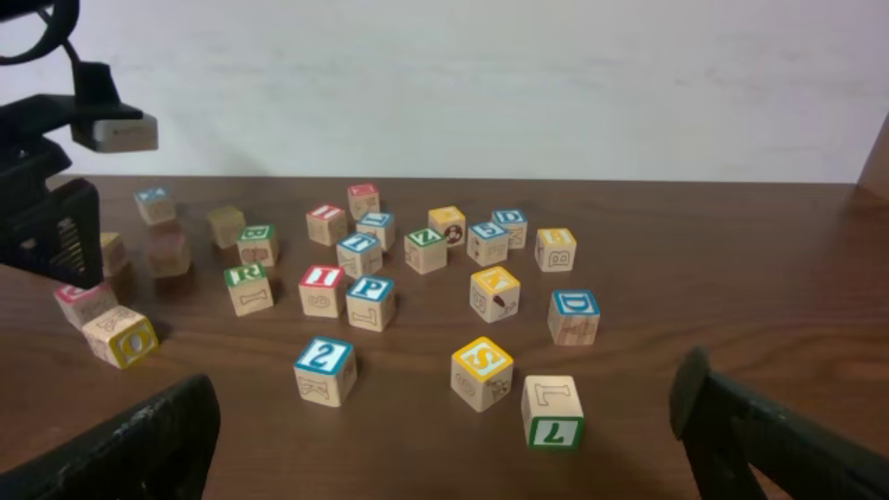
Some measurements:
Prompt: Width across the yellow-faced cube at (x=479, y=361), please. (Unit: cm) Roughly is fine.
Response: Approx. 4 centimetres.

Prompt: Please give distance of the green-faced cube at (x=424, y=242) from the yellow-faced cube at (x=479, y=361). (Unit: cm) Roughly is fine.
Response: Approx. 15 centimetres.

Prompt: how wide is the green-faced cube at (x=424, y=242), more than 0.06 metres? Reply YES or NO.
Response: NO.

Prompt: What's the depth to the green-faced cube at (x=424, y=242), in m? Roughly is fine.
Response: Approx. 0.41 metres.

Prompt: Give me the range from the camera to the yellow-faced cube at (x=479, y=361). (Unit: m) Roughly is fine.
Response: Approx. 0.28 metres.

